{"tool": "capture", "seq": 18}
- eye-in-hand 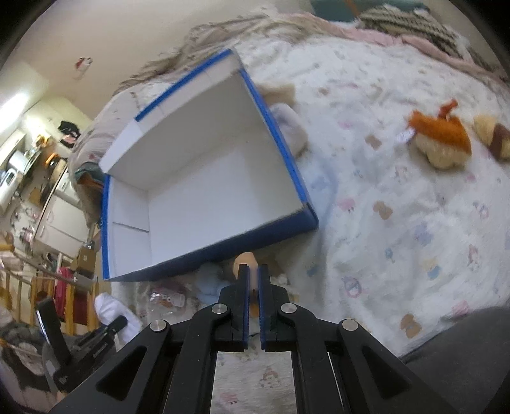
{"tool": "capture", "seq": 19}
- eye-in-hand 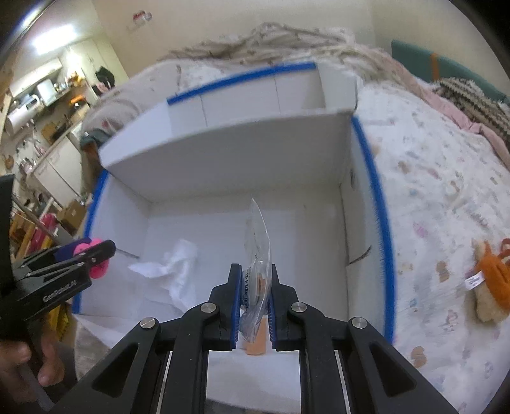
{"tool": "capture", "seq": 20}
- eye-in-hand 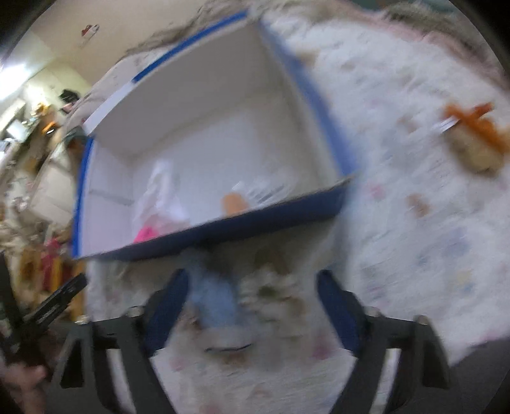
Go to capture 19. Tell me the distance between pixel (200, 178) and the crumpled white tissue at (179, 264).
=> ~12.0 centimetres.
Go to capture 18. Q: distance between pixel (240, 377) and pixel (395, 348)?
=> ~19.3 centimetres.
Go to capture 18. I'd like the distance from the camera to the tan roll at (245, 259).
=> ~12.9 centimetres.
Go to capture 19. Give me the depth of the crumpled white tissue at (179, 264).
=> ~21.7 centimetres.
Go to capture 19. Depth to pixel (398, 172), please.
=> ~26.8 centimetres.
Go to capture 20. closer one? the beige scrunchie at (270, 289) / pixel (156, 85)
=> The beige scrunchie at (270, 289).
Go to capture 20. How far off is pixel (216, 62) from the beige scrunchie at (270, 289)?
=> ~28.2 centimetres.
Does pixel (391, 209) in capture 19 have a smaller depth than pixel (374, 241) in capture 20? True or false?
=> False.
